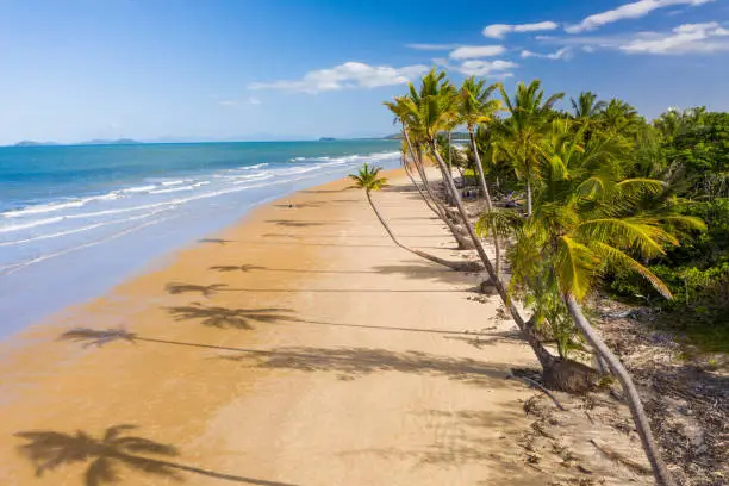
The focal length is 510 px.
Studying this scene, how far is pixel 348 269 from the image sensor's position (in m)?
23.0

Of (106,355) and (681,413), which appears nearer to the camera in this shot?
(681,413)

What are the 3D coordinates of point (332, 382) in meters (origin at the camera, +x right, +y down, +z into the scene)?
(-0.76, 3.38, 12.40)

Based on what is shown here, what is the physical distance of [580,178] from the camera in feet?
27.6

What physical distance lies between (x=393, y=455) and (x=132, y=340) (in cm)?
929

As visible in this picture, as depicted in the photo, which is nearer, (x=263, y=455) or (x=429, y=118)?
(x=263, y=455)

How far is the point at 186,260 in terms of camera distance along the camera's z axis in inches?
973

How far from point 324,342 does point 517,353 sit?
5383 mm

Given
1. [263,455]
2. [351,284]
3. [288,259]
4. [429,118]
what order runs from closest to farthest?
[263,455]
[429,118]
[351,284]
[288,259]

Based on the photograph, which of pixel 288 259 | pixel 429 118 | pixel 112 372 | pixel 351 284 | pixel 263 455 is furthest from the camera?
pixel 288 259

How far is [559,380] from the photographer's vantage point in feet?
37.9

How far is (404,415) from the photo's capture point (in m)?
10.9

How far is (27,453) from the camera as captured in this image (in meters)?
9.88

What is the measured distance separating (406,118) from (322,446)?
10.9 metres

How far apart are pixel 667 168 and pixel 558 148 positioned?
13.5m

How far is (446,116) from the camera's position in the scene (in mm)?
16047

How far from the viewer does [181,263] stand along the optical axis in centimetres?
2402

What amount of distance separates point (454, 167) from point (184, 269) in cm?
4080

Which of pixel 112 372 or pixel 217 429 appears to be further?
pixel 112 372

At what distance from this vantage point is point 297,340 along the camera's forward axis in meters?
15.1

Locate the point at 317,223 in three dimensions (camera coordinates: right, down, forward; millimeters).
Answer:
(-3314, -1385, 36219)

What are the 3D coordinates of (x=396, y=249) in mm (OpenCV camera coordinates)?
(1653, 343, 26922)

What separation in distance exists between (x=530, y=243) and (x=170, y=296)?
1490cm
